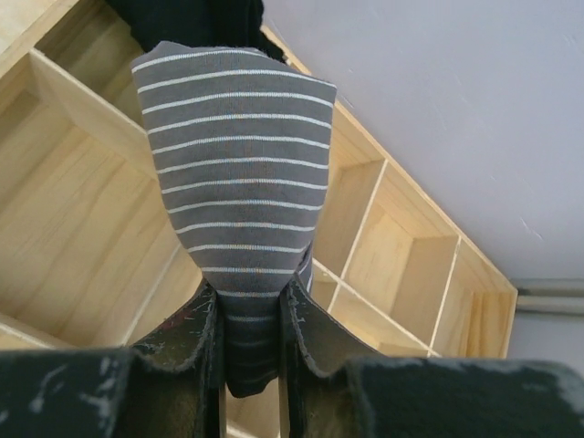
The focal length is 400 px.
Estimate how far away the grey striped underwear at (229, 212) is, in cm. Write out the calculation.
Physical size ~ 4.7 cm
Edges: (174, 226), (326, 189)
Apparent size = sqrt((326 - 174)**2 + (226 - 189)**2) = 156 px
Depth = focal length * physical size / apparent size = 400 * 4.7 / 156 = 12.1 cm
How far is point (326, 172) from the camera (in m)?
0.122
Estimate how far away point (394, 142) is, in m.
0.337
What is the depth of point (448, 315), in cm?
39.6
